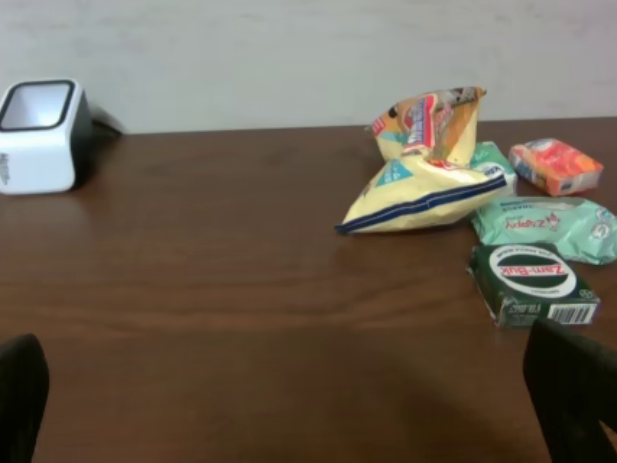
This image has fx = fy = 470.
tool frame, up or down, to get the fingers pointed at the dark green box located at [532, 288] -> down
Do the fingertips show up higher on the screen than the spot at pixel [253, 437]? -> yes
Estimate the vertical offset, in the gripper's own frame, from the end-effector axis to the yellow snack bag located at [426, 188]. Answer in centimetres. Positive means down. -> 7.4
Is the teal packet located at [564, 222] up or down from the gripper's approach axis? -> down
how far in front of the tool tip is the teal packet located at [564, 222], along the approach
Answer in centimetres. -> 26.0
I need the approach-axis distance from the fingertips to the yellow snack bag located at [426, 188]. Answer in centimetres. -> 26.9
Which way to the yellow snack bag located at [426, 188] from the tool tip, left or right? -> right
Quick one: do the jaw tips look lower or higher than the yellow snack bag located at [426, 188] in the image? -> lower
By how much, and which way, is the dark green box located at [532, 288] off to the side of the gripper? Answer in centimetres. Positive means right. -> 16.9
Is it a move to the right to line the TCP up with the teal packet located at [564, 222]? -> yes
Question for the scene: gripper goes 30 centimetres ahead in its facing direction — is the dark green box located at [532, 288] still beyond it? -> no
